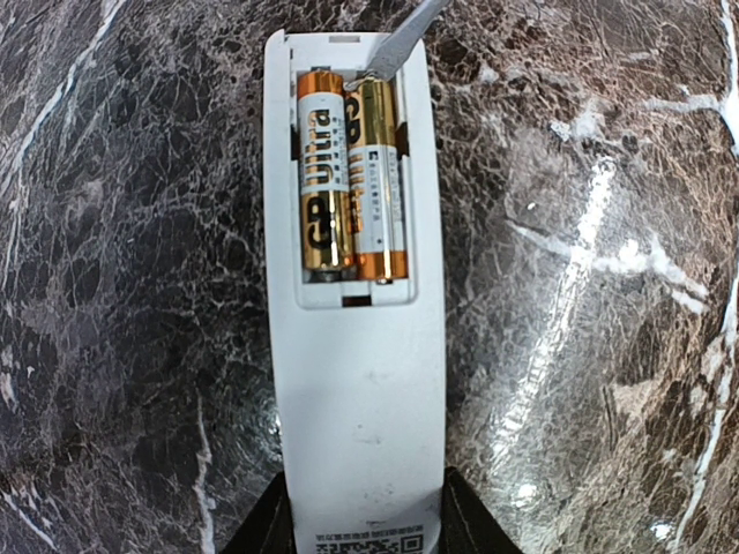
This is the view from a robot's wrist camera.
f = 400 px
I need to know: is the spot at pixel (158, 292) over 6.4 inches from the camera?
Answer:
No.
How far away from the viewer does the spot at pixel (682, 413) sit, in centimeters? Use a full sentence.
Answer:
Relative to the camera, the spot at pixel (682, 413) sits at a depth of 9.1 centimeters.
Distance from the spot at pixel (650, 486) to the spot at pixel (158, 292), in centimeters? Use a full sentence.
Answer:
The direct distance between the spot at pixel (158, 292) and the spot at pixel (650, 486) works out to 16.5 centimeters.
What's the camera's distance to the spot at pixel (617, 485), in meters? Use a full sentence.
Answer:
Measured from the camera, the spot at pixel (617, 485) is 0.093 meters away.
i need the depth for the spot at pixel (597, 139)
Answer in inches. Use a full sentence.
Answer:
Looking through the camera, the spot at pixel (597, 139) is about 3.6 inches away.
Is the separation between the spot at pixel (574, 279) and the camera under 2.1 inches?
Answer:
No.
